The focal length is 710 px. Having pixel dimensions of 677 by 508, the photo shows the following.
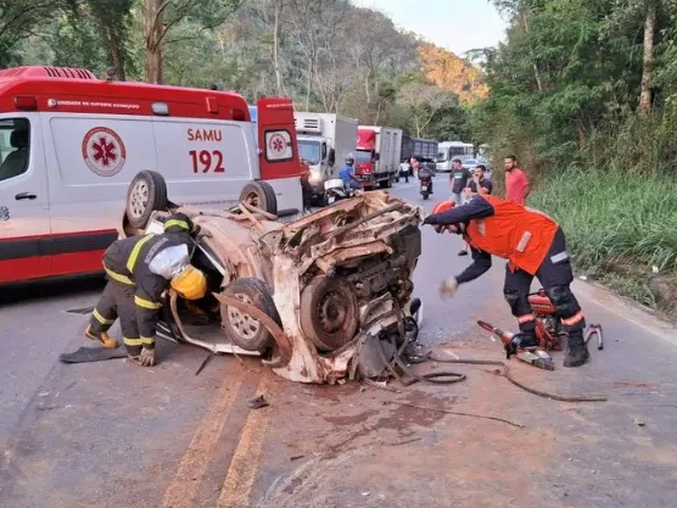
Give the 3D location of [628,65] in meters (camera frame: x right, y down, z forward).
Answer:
(6.27, -4.09, 15.51)

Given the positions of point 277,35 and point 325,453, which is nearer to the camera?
point 325,453

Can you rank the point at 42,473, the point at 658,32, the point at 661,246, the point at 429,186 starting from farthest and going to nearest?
the point at 429,186 → the point at 658,32 → the point at 661,246 → the point at 42,473

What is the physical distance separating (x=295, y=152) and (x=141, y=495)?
27.3 feet

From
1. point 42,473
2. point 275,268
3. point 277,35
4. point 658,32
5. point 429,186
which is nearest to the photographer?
point 42,473

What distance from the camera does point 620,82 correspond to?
49.9 feet

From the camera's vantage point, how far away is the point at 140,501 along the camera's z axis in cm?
334

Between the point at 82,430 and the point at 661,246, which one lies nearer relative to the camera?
the point at 82,430

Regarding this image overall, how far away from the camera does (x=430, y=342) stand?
637cm

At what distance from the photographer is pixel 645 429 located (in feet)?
14.5

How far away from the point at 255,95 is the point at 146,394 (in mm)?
53997

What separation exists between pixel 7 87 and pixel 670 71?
32.5 ft

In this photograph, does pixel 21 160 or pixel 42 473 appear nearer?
pixel 42 473

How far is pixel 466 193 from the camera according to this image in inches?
480

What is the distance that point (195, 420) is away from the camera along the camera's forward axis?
4.40 meters

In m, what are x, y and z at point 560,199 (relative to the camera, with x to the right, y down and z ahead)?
(4.36, -1.08, 14.08)

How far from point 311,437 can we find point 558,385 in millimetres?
2073

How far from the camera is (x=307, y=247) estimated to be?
5.01 metres

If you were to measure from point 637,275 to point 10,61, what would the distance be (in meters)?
16.9

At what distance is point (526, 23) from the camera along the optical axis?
63.7 ft

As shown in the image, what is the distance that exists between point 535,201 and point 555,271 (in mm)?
10476

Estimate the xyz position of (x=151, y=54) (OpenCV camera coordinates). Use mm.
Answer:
(-6018, -6429, 22377)

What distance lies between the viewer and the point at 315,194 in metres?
18.0
